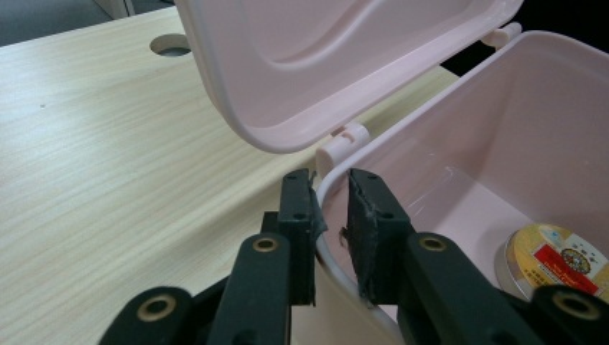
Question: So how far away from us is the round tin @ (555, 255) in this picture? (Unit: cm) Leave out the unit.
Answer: 22.1

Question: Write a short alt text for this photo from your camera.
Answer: A black robot gripper straddles the edge of an open pink container on a wooden table.

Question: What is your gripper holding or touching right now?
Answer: The rim of a pink bin

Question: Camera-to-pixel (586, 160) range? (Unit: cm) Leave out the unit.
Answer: 21.2

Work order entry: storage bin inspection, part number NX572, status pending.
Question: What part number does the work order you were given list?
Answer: NX572

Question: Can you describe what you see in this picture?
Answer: Your black gripper is at the rim of a pink plastic container with its hinged lid open, a round yellow-topped item inside, and a light wood-grain surface beside it.

